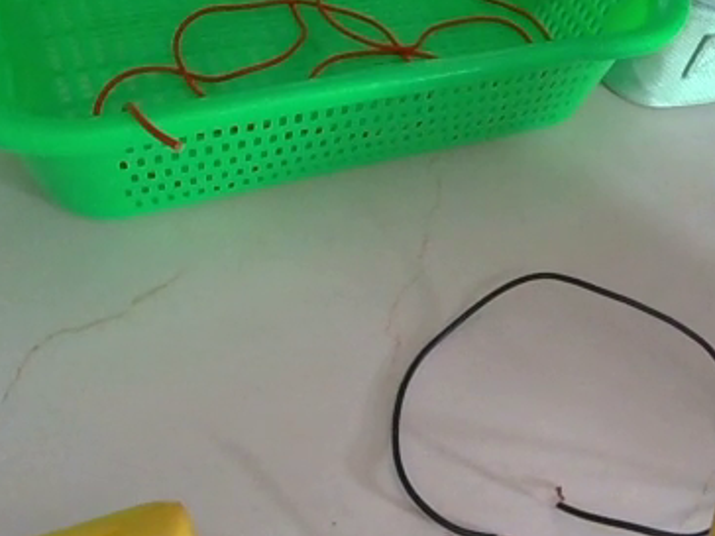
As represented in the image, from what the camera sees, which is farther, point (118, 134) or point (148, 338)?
point (148, 338)

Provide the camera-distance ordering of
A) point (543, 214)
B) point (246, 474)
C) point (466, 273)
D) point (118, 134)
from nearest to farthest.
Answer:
point (118, 134) → point (246, 474) → point (466, 273) → point (543, 214)

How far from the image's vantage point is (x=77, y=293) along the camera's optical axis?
1.186ft

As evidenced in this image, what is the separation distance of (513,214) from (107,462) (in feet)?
0.767

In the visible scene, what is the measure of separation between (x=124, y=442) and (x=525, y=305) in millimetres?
194

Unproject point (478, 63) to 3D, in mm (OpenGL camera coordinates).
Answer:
(54, 91, -338)

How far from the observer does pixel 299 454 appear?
1.076 feet

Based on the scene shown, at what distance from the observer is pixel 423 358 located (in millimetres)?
360

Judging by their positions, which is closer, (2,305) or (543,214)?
(2,305)

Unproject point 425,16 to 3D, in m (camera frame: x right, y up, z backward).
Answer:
(0.045, 0.164, -0.499)

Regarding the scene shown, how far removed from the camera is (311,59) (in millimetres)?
460

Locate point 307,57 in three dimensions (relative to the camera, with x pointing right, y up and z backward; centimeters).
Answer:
(-2.9, 12.5, -46.1)

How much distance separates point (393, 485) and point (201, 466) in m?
0.079

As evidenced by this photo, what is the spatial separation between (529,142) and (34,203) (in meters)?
0.267

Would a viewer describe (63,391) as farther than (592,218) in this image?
No

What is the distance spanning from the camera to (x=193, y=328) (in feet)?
1.172

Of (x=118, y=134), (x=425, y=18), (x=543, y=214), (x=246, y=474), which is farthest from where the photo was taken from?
(x=425, y=18)

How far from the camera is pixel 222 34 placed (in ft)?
1.528

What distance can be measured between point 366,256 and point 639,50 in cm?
17.0

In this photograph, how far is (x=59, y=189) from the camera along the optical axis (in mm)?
356

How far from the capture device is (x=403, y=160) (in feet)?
1.409

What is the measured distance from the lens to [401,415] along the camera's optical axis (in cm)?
34.3

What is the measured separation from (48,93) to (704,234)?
0.366 metres
